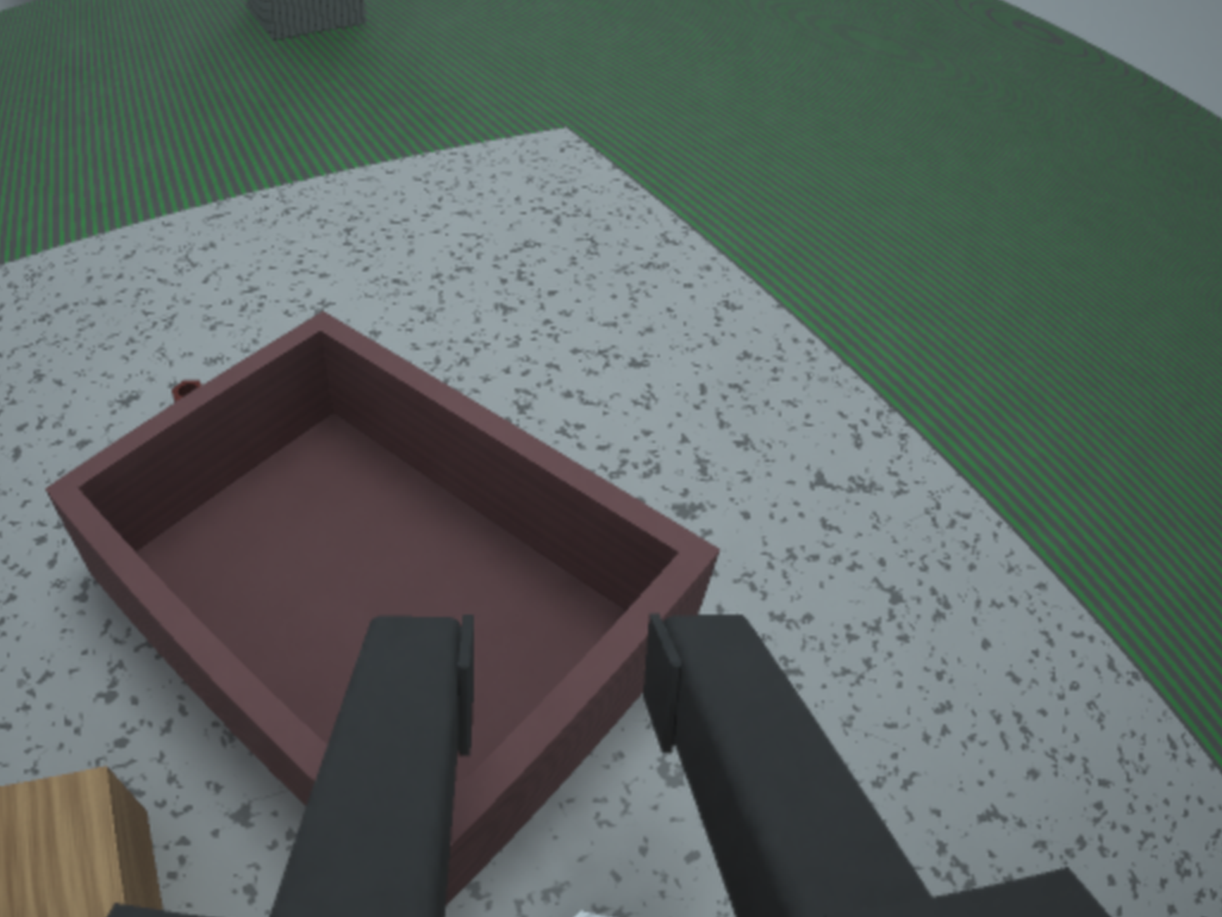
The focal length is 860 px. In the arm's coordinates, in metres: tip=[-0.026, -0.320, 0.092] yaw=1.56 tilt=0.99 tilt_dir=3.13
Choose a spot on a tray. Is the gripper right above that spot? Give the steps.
Tray: pixel (365, 527)
Going straight down, the gripper lands at: (550, 727)
Gap right in the picture ~ -0.043 m
Gap up in the picture ~ 0.070 m
Picture right, in the arm's axes = (cos(yaw), sin(yaw)) = (cos(1.56), sin(1.56)) = (0.011, 1.000)
Picture up, in the arm's axes = (-sin(yaw), cos(yaw)) = (-1.000, 0.011)
Move = gap right * picture right + gap up * picture up = -0.043 * (0.011, 1.000) + 0.070 * (-1.000, 0.011) = (-0.070, -0.042) m
Target = tip + move = (-0.026, -0.320) + (-0.070, -0.042) = (-0.096, -0.362) m
Distance to move = sqrt((-0.070)**2 + (-0.042)**2) = 0.082 m
Lined up (within 0.02 m)? 0.082 >= 0.02, so no
